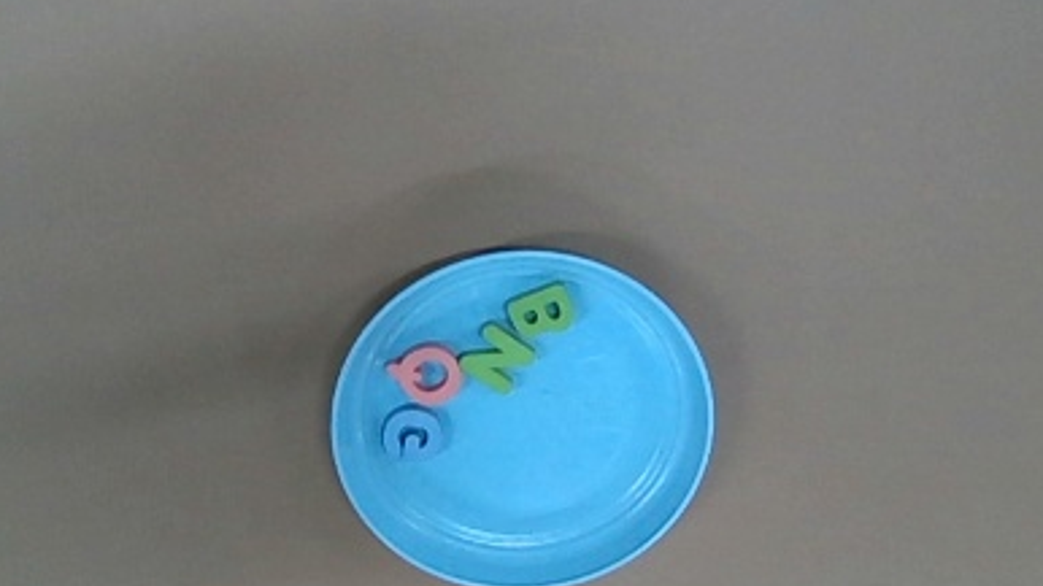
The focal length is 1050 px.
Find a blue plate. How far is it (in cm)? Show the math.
Location: (522, 403)
Endpoints: (333, 421), (711, 421)
Apparent size = 711 - 333 = 378 px
Physical size ≈ 19.6 cm
Depth = focal length * physical size / apparent size = 1050 * 19.6 / 378 = 54.4 cm
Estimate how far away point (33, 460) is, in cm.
56.4
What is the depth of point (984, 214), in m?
0.53
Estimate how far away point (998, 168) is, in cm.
51.8
